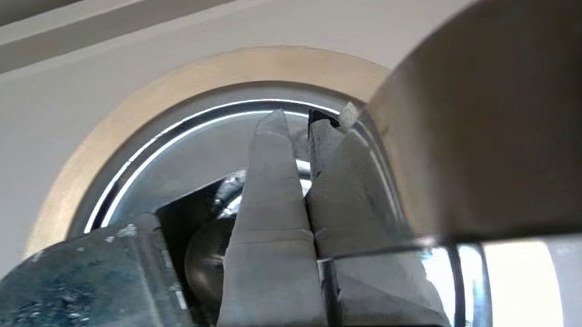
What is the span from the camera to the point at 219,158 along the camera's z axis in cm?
25.4

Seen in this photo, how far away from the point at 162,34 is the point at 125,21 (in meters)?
0.025

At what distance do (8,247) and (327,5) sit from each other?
26.1 cm

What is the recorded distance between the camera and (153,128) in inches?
10.09

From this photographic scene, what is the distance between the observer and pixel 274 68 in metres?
0.261

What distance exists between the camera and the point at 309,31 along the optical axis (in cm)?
27.3

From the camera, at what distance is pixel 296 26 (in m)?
0.274

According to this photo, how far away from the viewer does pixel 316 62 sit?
0.850 feet

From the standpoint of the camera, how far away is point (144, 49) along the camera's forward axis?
0.919 ft

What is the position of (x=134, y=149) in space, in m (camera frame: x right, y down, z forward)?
(-0.097, -0.009, 0.255)

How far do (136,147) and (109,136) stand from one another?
0.020 metres

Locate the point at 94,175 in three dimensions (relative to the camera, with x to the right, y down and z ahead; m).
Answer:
(-0.121, 0.007, 0.250)

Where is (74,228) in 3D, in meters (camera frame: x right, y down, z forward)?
(-0.129, 0.039, 0.245)

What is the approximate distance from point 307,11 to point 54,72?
182 mm

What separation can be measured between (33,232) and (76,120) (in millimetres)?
77

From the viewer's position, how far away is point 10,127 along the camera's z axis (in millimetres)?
277

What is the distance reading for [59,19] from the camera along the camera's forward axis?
0.862 ft

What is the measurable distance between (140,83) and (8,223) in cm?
12.4
